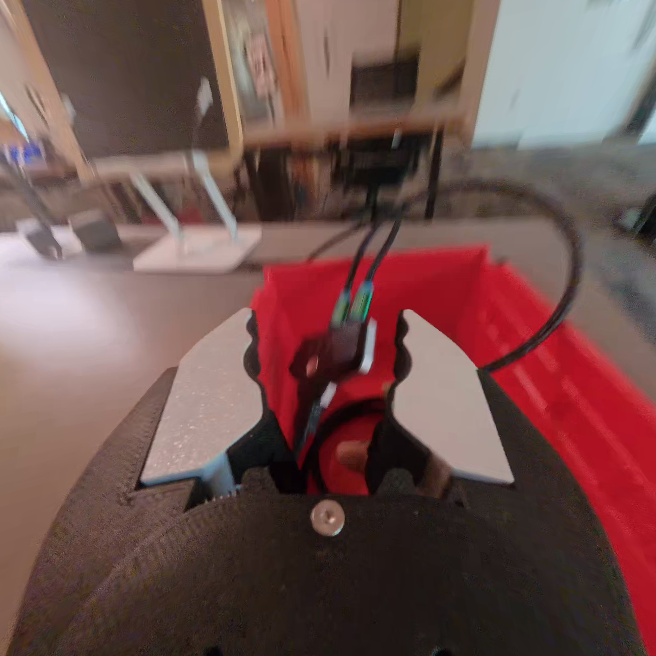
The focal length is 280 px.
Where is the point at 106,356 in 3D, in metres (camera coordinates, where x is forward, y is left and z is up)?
(0.355, 0.286, -0.036)

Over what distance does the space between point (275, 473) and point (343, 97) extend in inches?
218.14

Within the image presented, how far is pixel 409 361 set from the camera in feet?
0.31

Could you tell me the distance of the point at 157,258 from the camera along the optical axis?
0.55 meters

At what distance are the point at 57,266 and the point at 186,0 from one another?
54.4cm

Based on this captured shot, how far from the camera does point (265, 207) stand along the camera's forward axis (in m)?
2.13

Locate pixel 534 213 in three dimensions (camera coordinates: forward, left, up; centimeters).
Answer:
(210.3, -157.8, 87.3)

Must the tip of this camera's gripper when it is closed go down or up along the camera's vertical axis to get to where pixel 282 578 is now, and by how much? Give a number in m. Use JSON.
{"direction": "down", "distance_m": 0.047}

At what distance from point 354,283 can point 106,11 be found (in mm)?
491

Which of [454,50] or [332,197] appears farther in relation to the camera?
[454,50]

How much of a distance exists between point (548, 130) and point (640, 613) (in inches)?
194.55

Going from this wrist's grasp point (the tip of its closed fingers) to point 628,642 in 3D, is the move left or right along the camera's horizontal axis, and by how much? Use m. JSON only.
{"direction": "right", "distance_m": 0.044}

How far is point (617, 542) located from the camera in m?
0.14

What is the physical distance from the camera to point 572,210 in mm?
2053

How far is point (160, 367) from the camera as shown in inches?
13.03

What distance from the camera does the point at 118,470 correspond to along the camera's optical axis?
60mm

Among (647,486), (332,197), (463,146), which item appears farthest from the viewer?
(463,146)

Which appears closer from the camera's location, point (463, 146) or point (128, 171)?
point (128, 171)

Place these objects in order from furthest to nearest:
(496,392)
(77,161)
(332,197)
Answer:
(332,197), (77,161), (496,392)

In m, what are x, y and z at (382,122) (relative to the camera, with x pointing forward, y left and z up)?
(1.324, -0.262, 0.989)

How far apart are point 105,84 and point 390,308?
1.714 feet

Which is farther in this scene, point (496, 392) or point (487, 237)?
point (487, 237)

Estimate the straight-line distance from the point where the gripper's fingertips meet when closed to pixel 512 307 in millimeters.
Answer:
165

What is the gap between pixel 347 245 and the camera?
20.15 inches

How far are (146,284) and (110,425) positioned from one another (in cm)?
29.1

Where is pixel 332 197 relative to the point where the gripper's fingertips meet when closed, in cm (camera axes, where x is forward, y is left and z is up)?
(266.3, -5.1, 131.8)

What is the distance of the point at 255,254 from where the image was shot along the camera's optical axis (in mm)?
529
